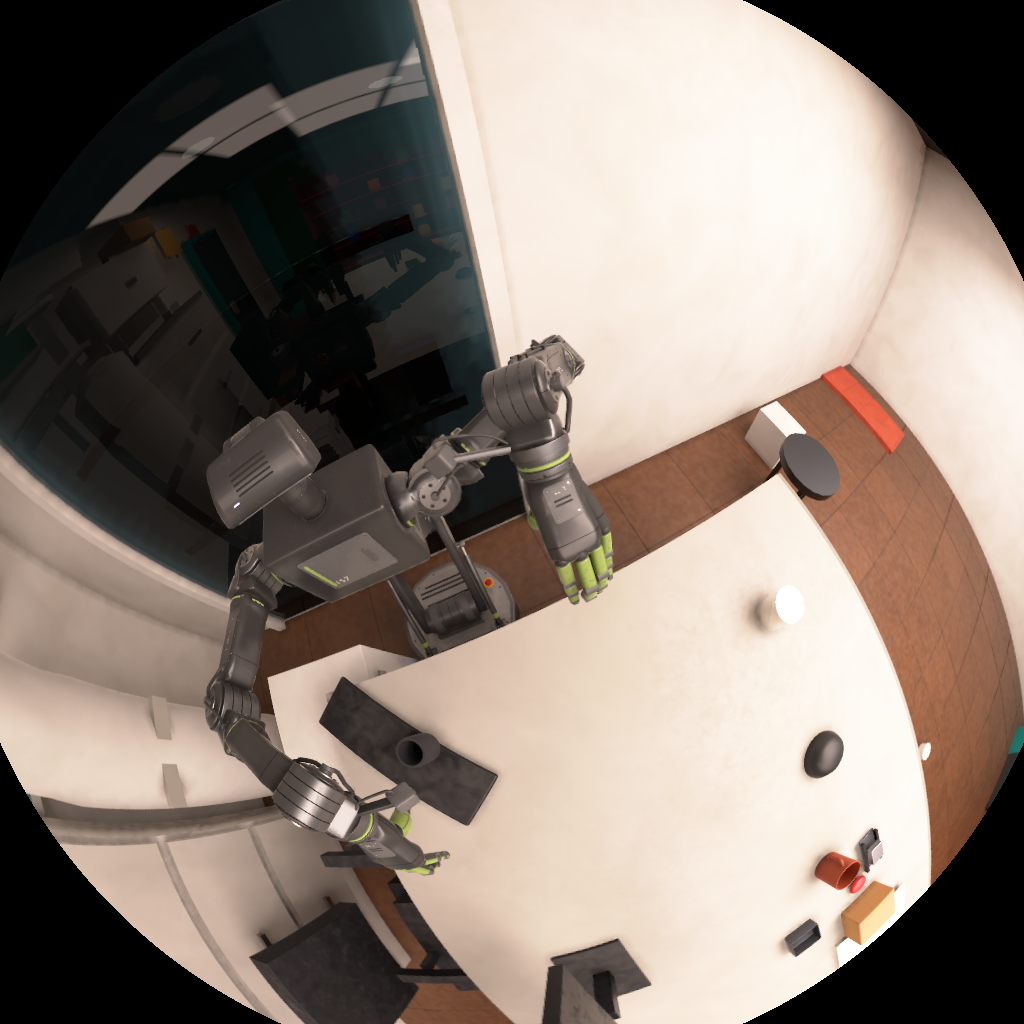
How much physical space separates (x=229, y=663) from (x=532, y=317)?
3.752 feet

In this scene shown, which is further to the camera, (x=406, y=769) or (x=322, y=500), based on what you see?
(x=406, y=769)

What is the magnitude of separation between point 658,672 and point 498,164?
4.316ft

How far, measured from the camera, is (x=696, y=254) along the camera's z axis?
0.866 meters

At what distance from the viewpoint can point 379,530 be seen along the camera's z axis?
1.858 feet

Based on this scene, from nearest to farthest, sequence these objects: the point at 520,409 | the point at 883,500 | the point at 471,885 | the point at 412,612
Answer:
1. the point at 520,409
2. the point at 471,885
3. the point at 412,612
4. the point at 883,500

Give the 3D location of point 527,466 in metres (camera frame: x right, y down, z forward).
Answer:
(0.015, -0.045, 0.336)

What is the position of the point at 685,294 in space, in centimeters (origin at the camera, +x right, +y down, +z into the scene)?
(68.4, -85.7, 101.9)

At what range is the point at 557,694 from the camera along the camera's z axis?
752 millimetres

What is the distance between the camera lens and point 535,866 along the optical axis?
51.5cm

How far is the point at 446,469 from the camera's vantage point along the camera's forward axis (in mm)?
324

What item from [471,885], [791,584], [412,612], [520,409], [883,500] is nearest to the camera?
[520,409]

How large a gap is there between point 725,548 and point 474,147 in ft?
4.016

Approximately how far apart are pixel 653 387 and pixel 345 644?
210.2 cm

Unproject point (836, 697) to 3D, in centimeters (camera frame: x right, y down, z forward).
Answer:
(96.9, 55.4, 56.3)

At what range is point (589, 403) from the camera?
53.55 inches

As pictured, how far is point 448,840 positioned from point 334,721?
461 mm

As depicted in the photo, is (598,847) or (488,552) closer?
(598,847)

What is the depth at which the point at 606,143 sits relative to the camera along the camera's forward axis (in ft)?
1.585

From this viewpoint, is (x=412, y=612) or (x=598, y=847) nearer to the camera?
(x=598, y=847)

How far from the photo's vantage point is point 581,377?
47.96 inches

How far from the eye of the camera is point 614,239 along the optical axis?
763 millimetres

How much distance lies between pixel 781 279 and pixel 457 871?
105.80 inches
